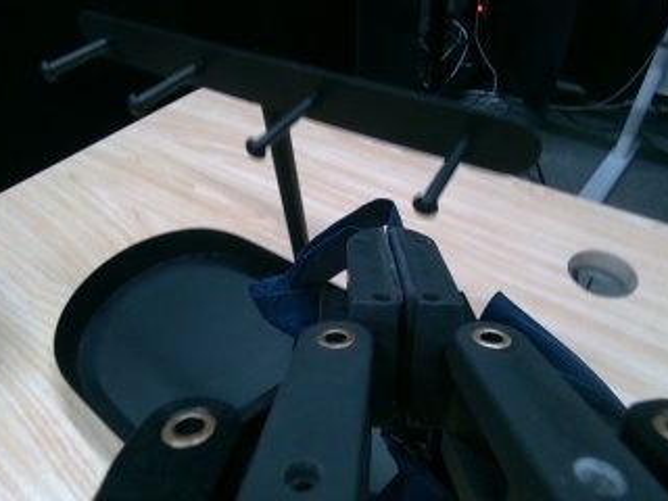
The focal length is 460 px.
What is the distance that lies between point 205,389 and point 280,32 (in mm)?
1354

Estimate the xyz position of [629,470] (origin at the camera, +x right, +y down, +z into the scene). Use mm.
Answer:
(30, 23, 45)

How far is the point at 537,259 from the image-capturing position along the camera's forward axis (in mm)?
356

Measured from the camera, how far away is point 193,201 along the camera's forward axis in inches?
17.90

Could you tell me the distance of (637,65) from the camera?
4.977 feet

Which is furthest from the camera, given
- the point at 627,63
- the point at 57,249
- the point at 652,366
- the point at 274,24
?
the point at 627,63

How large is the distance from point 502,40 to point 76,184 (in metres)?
1.640

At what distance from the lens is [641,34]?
1464 millimetres

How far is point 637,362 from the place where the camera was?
285 mm

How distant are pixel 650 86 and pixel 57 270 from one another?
59.98 inches

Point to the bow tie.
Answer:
(326,255)

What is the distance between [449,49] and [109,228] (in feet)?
5.298

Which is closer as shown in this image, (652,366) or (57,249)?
(652,366)

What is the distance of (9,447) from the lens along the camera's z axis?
28.8 cm

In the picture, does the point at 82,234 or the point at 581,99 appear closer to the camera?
the point at 82,234

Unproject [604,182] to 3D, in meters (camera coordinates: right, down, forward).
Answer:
(0.822, -0.206, 1.344)

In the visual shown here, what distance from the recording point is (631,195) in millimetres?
1344

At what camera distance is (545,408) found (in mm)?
55
